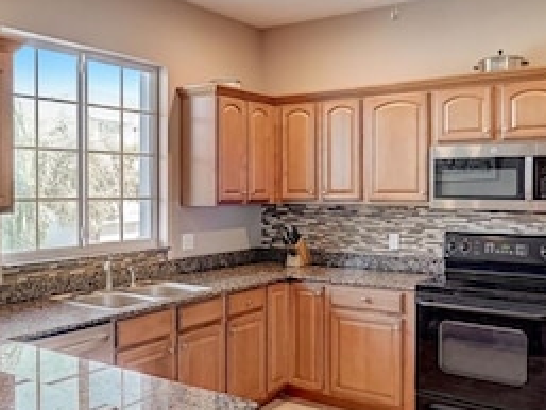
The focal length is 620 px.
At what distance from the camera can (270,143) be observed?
468 centimetres

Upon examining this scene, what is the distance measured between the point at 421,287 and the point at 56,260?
2.17 m

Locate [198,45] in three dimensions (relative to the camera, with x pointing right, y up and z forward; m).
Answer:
(-0.55, 1.16, 4.46)

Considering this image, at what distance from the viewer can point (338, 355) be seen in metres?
4.20

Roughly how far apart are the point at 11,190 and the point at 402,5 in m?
3.06

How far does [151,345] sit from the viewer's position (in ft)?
10.6

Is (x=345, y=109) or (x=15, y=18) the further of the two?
(x=345, y=109)

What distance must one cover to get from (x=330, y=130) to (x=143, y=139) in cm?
133

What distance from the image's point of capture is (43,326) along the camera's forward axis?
8.78 ft

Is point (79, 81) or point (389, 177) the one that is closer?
point (79, 81)

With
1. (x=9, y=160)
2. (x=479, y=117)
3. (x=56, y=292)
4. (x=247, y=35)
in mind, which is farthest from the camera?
(x=247, y=35)

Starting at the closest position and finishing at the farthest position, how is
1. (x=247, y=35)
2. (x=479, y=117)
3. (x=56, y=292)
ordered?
(x=56, y=292)
(x=479, y=117)
(x=247, y=35)

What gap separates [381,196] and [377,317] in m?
0.81

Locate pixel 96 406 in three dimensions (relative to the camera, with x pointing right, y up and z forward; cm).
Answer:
(-33, -38, 115)

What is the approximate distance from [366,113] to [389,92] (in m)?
0.21

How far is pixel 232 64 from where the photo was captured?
4.84 m

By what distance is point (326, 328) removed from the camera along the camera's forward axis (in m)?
4.25

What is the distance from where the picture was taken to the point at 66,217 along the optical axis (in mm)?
3556

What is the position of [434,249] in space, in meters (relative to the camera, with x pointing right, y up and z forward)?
(1.08, -0.30, 4.41)

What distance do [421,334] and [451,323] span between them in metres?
0.19

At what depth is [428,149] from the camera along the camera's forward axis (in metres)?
4.13

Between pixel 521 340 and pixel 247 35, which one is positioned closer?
pixel 521 340

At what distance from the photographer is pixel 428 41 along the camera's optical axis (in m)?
4.46
